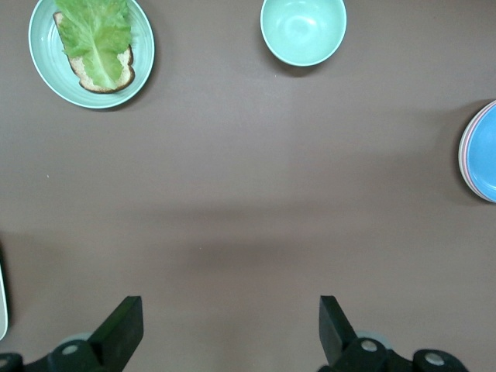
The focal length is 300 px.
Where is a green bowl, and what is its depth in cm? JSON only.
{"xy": [302, 30], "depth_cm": 50.5}
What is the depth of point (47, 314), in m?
0.578
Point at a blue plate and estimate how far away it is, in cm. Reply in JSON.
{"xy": [50, 61], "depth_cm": 49.9}
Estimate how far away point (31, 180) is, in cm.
53.8
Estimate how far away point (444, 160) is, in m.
0.556
